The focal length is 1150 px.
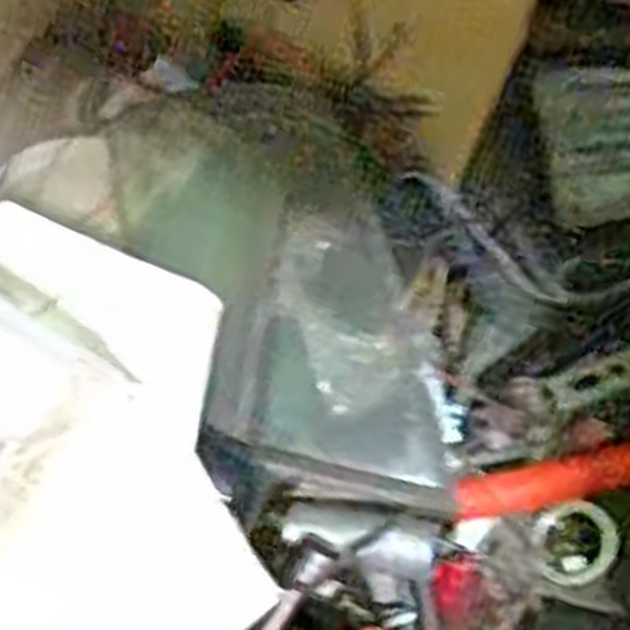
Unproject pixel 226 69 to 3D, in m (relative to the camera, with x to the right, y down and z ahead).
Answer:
(-0.071, -0.195, 0.918)

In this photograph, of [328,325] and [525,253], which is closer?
[328,325]

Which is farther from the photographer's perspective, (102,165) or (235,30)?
(102,165)

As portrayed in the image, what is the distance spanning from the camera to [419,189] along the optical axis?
3.140ft

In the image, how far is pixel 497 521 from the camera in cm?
99.6

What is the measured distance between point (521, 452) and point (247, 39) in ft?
1.37

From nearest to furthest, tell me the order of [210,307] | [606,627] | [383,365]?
[210,307], [383,365], [606,627]

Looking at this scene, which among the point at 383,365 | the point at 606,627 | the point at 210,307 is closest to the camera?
the point at 210,307

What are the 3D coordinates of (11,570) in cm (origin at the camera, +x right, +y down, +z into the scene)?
(-20.0, 16.8, 73.8)

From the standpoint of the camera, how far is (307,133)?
0.93 metres

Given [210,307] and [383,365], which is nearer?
[210,307]

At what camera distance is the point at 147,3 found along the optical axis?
90.7 centimetres

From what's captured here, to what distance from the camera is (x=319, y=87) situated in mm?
927

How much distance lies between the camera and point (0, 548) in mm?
737

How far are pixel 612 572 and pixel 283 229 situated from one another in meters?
0.41

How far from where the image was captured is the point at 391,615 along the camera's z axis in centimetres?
99.5

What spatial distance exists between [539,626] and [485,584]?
56 mm

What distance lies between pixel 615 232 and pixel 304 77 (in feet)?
1.01

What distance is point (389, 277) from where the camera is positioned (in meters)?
0.90

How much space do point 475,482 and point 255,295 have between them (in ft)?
0.88

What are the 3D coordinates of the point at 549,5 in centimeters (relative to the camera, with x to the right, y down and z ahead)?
(22.0, -29.1, 110.5)

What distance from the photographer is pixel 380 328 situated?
887mm

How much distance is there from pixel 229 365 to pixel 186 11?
28.1cm
